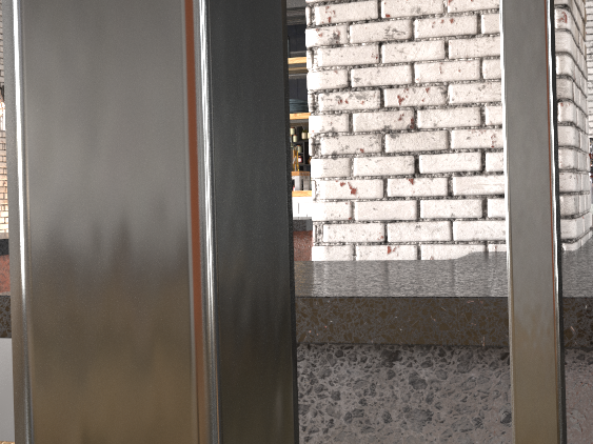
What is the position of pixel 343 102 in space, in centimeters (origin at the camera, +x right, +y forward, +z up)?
(15, 289, 37)

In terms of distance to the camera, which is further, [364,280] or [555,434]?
[364,280]

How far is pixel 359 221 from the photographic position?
9.51ft

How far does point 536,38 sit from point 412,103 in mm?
2148

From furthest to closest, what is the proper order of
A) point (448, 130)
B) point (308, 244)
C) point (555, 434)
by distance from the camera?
point (308, 244), point (448, 130), point (555, 434)

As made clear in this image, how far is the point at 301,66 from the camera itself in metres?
10.0

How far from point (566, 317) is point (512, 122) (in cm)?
93

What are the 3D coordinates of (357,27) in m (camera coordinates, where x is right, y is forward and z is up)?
(0.19, 2.87, 0.60)

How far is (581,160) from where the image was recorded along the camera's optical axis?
3006 mm

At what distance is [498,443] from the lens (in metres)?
1.69

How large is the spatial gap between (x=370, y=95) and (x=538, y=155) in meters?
2.20

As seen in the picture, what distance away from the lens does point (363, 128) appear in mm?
2880

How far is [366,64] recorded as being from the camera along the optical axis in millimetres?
2873

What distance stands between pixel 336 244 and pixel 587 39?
7.25 meters

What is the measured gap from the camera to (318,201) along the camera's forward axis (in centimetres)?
295

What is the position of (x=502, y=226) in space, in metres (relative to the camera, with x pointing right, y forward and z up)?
(0.61, 2.73, -0.01)

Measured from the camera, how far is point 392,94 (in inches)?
112

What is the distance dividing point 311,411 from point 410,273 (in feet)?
1.47

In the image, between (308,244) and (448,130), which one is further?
(308,244)

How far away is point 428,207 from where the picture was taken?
9.22 ft

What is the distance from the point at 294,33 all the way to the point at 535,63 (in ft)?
43.5

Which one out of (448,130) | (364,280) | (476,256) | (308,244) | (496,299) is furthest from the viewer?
(308,244)

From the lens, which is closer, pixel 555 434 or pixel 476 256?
pixel 555 434
